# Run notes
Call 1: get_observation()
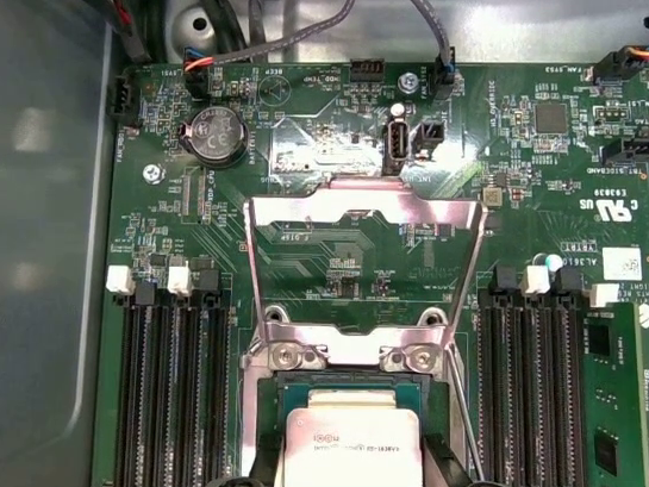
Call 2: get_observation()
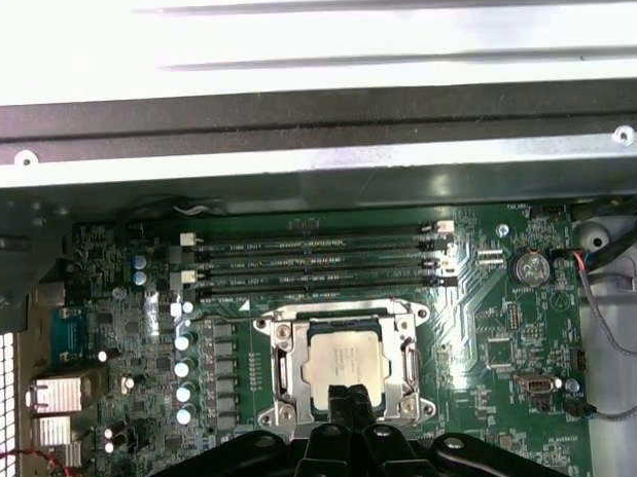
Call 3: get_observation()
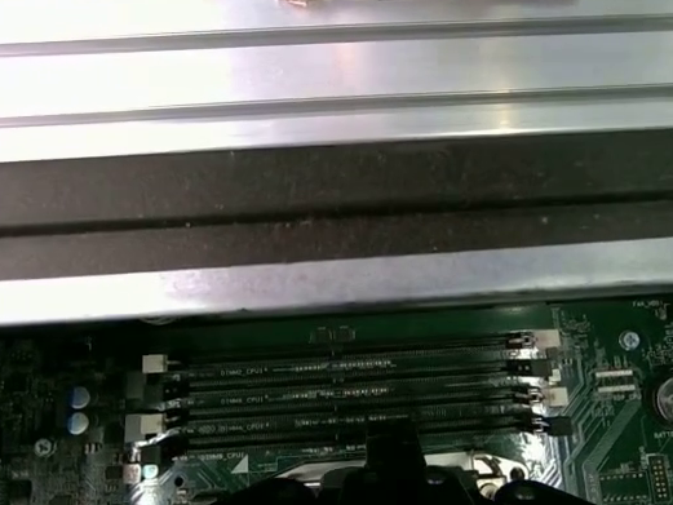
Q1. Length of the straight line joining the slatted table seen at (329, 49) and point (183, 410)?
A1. ~7.0 inches

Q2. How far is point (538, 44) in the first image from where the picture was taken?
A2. Around 7.6 inches.

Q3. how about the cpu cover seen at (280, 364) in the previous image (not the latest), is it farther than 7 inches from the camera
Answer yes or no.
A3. Yes.

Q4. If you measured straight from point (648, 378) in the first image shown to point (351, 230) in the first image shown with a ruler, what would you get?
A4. Estimated: 4.5 inches.

